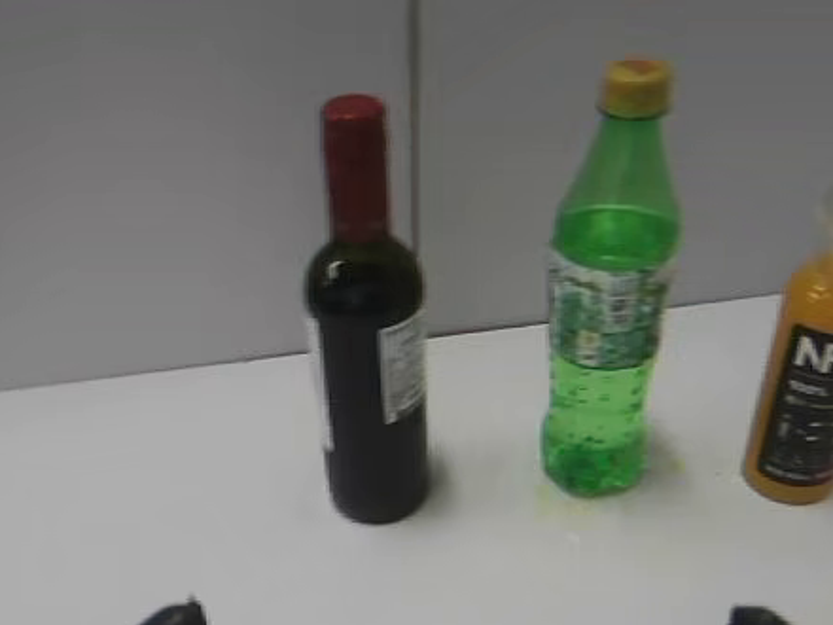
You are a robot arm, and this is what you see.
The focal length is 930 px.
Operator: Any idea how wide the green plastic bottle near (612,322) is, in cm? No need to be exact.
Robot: 6 centimetres
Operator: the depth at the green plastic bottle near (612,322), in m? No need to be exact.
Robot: 0.47 metres
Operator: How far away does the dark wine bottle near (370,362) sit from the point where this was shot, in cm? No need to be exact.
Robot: 46 centimetres
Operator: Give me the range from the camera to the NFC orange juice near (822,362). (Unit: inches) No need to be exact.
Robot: 19 inches
